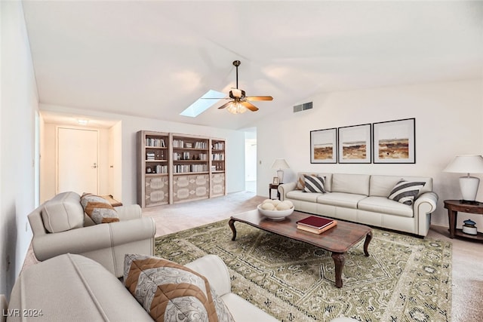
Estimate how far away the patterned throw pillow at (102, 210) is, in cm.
198.8
